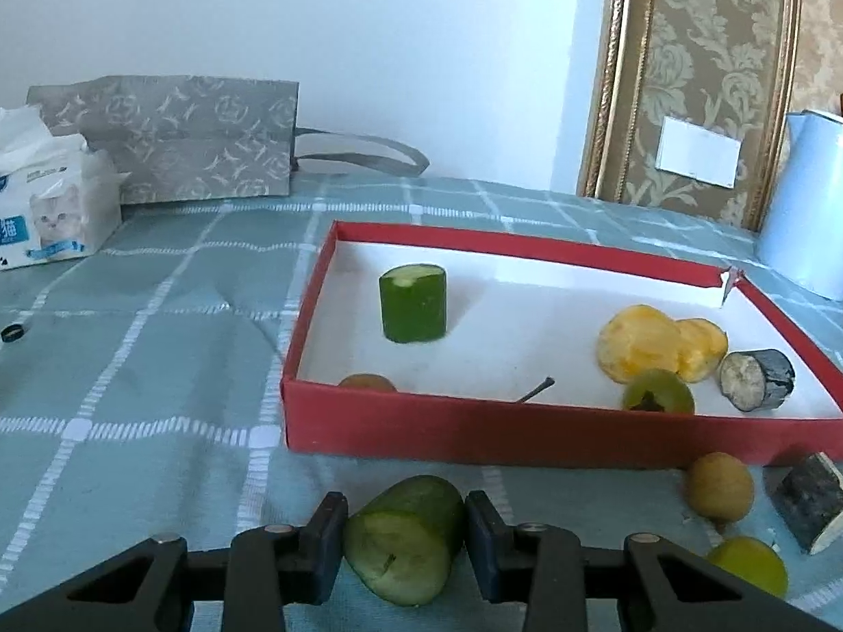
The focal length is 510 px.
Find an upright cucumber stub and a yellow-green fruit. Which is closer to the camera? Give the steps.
Upright cucumber stub: at (414, 302), depth ≈ 25.0 cm
Yellow-green fruit: at (748, 563), depth ≈ 12.8 cm
Comparison: 12.8 < 25.0
Closer to the camera: yellow-green fruit
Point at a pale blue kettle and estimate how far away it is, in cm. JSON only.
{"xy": [821, 200], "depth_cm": 44.5}
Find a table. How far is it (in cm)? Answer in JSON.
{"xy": [137, 405], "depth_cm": 20.6}
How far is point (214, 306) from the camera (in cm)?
28.3
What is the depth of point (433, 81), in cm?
67.6
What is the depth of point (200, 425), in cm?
20.1
